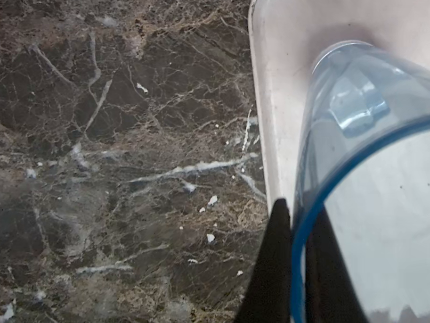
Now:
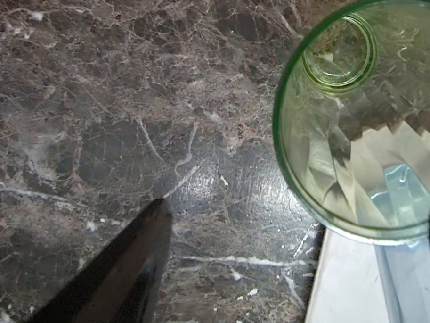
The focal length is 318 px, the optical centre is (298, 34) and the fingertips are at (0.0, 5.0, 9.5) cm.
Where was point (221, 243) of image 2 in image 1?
[162, 156]
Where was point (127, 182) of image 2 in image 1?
[48, 117]
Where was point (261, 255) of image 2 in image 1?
[208, 158]
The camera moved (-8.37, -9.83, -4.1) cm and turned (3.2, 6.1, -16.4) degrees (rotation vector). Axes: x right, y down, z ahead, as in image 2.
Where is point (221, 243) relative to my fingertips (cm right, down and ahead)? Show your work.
Same point in image 1: (162, 156)
Lens distortion: small
Corrected for the turn = (162, 156) rotated by (-3.2, -6.1, 16.4) degrees = (82, 132)
Parallax in x = 82 − 221 = -139 px
Pixels from centre = 82 − 298 = -216 px
Depth = (focal length × move right − pixels from centre × move ahead) ÷ parallax = (318 × (-8.37) − (-216) × (-4.1)) ÷ (-139) = (-2661.66 − 885.6) ÷ (-139) = -3547.26 ÷ (-139) = 25.5 cm
Right of the camera ≈ -6.2 cm
Down from the camera ≈ 15.7 cm
Offset = (right, down, depth) − fingertips = (-6.2, 15.7, 25.5) − (0.0, 5.0, 9.5) = (-6.2, 10.7, 16.0) cm
Between the fingers? no
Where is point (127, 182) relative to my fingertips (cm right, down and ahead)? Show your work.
Same point in image 1: (48, 117)
Lens distortion: small
Corrected for the turn = (48, 117) rotated by (-3.2, -6.1, 16.4) degrees = (-33, 57)
Parallax in x = -33 − 127 = -160 px
Pixels from centre = -33 − 298 = -331 px
Depth = (focal length × move right − pixels from centre × move ahead) ÷ parallax = (318 × (-8.37) − (-331) × (-4.1)) ÷ (-160) = (-2661.66 − 1357.1) ÷ (-160) = -4018.76 ÷ (-160) = 25.1 cm
Right of the camera ≈ -13.5 cm
Down from the camera ≈ 10.9 cm
Offset = (right, down, depth) − fingertips = (-13.5, 10.9, 25.1) − (0.0, 5.0, 9.5) = (-13.5, 5.9, 15.6) cm
Between the fingers? no
